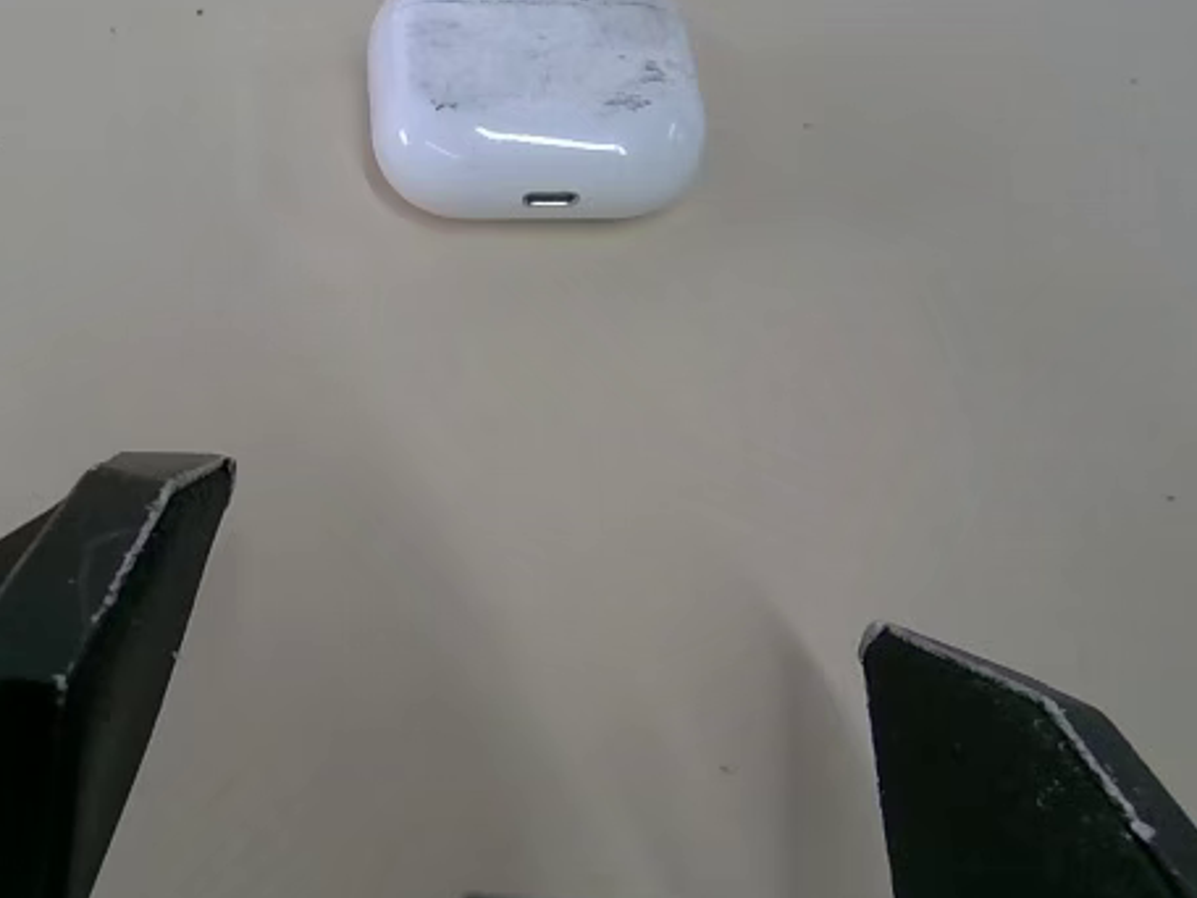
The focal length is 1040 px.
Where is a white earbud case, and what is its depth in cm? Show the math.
Location: (531, 93)
Edges: (371, 95), (699, 95)
Span in pixels = 699 − 371 = 328 px
Real span ≈ 4.5 cm
Distance = focal length × real span / span in pixels = 1040 × 4.5 / 328 = 14.3 cm
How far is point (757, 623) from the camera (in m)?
0.121
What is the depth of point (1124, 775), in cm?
7.5
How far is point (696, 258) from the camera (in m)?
0.142
